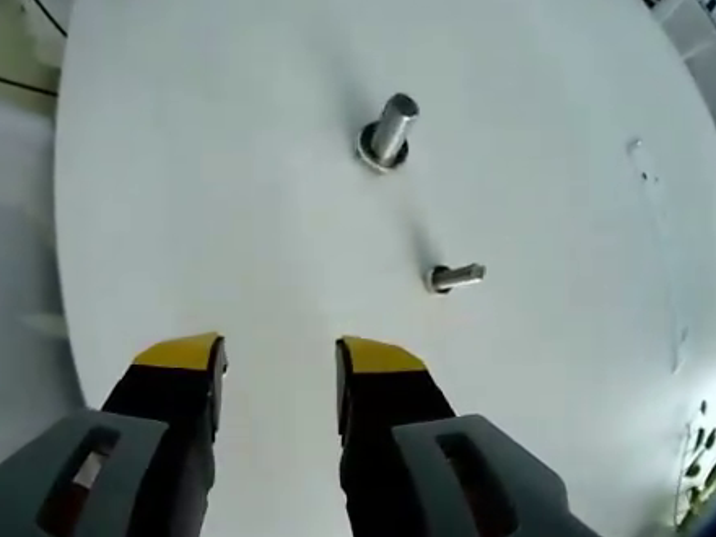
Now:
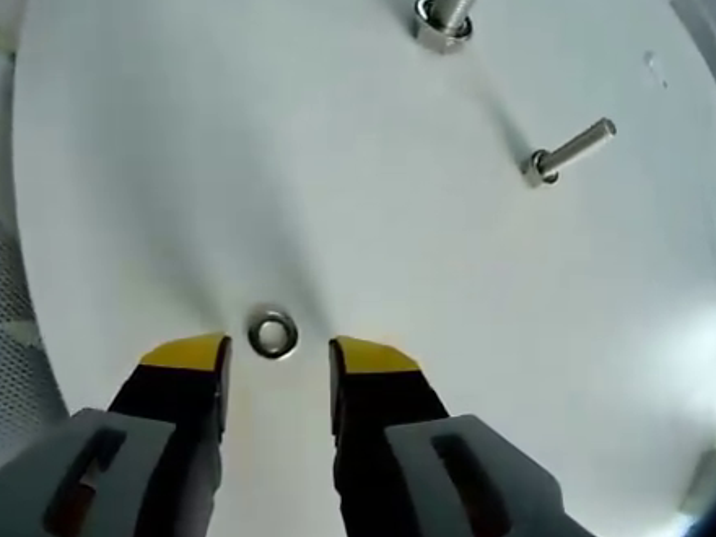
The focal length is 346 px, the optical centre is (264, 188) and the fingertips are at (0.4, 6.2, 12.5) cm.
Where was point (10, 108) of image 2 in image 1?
[52, 164]
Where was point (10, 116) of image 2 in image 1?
[52, 170]
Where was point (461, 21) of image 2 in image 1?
[392, 156]
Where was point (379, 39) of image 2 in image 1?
[325, 162]
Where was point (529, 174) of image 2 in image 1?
[427, 285]
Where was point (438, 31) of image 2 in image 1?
[373, 162]
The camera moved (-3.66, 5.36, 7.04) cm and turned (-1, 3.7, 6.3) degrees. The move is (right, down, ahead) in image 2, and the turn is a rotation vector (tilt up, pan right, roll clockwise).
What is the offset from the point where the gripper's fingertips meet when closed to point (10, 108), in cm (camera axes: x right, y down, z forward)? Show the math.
In image 1: (52, 164)
Lens distortion: too large to triangulate
Depth by eye ≈ 17.3 cm
Right of the camera ≈ -16.2 cm
Down from the camera ≈ -5.2 cm
From the fingertips = (right, down, depth) - fingertips = (-16.2, -5.2, 17.3) - (0.4, 6.2, 12.5) = (-16.6, -11.4, 4.8) cm
Between the fingers? no
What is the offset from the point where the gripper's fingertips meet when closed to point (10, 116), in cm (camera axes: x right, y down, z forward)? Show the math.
In image 1: (52, 170)
Lens distortion: too large to triangulate
Depth by eye ≈ 17.1 cm
Right of the camera ≈ -16.0 cm
Down from the camera ≈ -4.6 cm
From the fingertips = (right, down, depth) - fingertips = (-16.0, -4.6, 17.1) - (0.4, 6.2, 12.5) = (-16.4, -10.8, 4.6) cm
Between the fingers? no
